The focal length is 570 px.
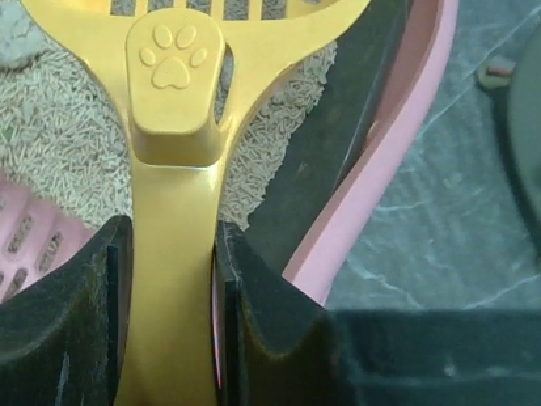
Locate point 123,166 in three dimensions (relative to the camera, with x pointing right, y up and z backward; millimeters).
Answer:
(-73, 18, -274)

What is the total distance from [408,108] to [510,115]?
0.212 meters

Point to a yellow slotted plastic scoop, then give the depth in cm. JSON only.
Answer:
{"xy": [173, 60], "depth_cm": 11.1}

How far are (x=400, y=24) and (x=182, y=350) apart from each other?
255mm

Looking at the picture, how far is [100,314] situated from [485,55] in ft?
1.460

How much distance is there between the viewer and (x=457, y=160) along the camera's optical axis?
433 mm

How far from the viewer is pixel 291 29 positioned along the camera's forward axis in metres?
0.132

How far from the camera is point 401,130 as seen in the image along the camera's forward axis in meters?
0.252

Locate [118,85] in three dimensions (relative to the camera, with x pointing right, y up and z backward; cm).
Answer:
(-3.5, 2.7, -12.5)

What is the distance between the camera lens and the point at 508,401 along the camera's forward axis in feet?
0.114

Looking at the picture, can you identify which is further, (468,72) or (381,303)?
(468,72)

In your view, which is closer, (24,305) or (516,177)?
(24,305)

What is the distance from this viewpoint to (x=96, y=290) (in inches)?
3.76

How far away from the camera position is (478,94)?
45.8 cm

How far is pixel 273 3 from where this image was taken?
0.164 metres

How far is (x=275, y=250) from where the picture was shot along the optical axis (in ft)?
0.879

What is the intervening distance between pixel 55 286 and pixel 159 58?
4.9 cm
